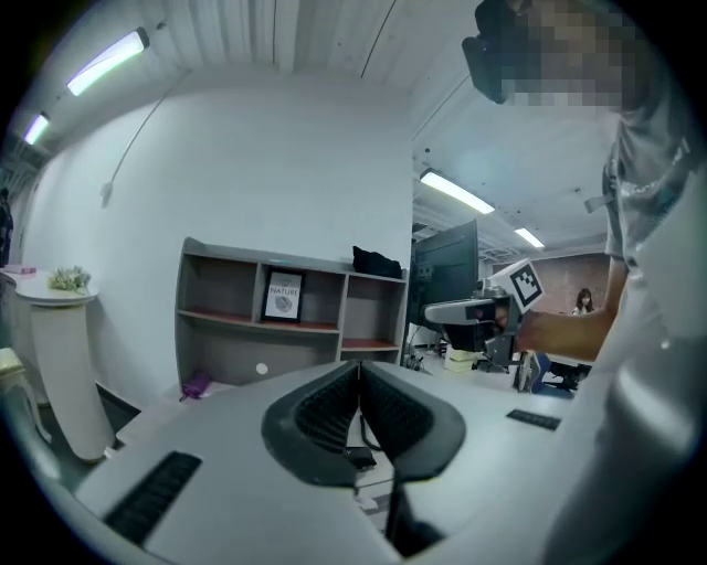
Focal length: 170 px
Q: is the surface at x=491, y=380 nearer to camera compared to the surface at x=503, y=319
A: no
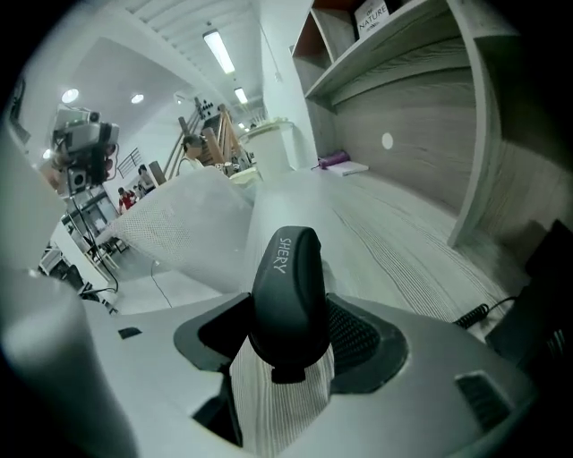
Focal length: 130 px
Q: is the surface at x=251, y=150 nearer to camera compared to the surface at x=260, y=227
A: no
